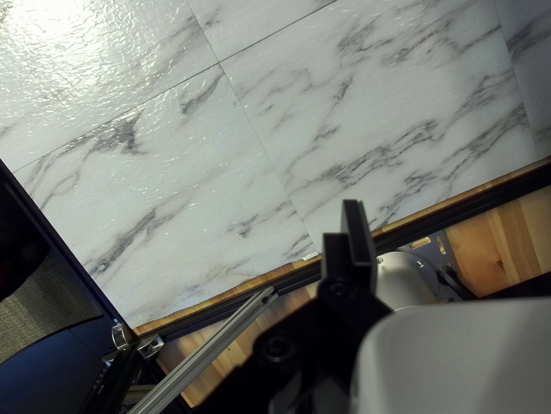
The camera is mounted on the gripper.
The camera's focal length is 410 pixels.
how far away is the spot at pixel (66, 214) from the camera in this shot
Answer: 569mm
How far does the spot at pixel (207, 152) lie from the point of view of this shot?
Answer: 525mm
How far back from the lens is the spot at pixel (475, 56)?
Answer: 461mm
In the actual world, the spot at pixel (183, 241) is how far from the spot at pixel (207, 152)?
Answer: 130mm
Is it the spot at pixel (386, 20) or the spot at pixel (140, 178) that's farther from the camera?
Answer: The spot at pixel (140, 178)
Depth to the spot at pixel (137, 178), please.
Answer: 544mm
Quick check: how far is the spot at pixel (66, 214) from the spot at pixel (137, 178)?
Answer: 114mm
